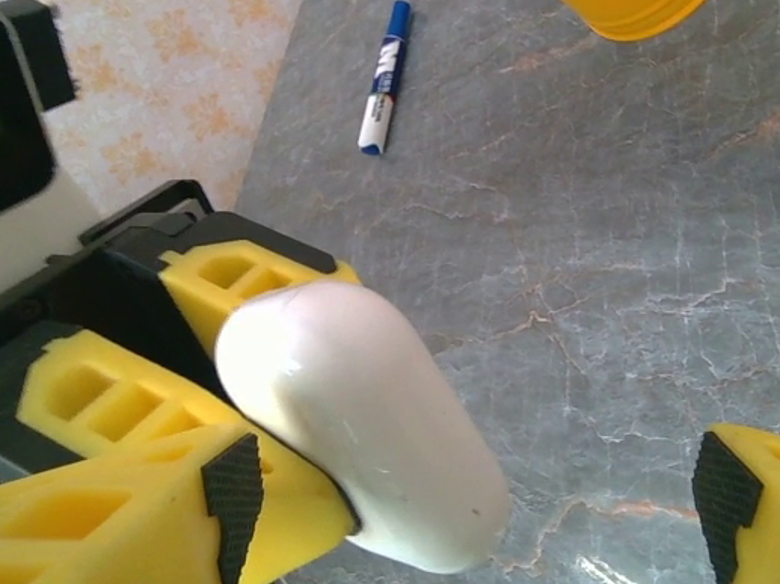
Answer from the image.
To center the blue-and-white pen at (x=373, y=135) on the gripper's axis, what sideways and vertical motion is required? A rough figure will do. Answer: Left 8 centimetres, down 6 centimetres.
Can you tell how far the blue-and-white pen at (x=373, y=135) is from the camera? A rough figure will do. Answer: 45 centimetres.
